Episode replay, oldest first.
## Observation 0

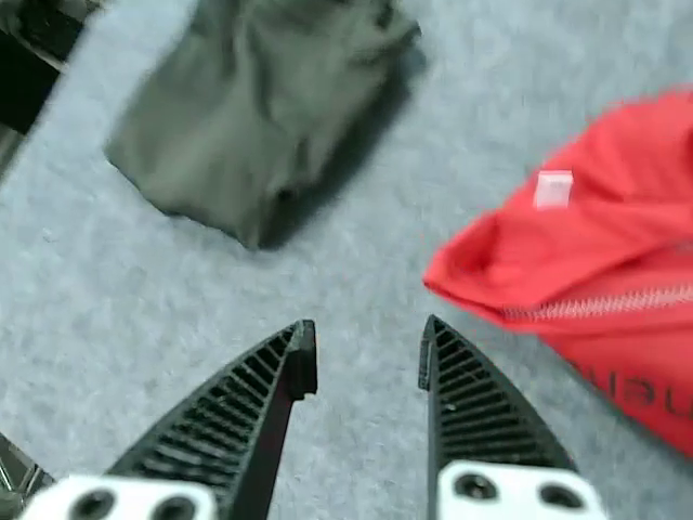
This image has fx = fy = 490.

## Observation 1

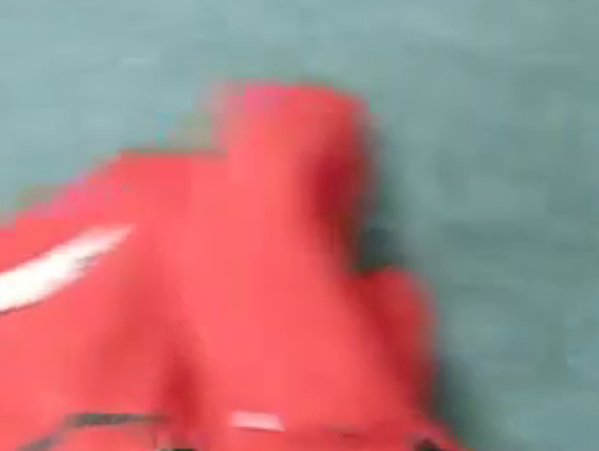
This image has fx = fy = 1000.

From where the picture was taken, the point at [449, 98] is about 361 mm away.
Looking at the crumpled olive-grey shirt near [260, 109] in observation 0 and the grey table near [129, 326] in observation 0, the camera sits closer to the crumpled olive-grey shirt.
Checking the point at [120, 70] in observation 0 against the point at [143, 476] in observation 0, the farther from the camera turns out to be the point at [120, 70] in observation 0.
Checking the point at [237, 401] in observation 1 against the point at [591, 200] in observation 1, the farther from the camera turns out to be the point at [591, 200] in observation 1.
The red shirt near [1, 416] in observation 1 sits 301 mm from the camera.
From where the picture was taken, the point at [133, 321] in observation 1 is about 305 mm away.
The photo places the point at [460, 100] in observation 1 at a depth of 361 mm.
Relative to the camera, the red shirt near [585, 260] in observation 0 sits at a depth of 200 mm.
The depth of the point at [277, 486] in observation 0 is 273 mm.
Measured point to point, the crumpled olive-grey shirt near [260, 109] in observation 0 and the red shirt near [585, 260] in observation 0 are 189 mm apart.
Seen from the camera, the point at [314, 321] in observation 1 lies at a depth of 296 mm.
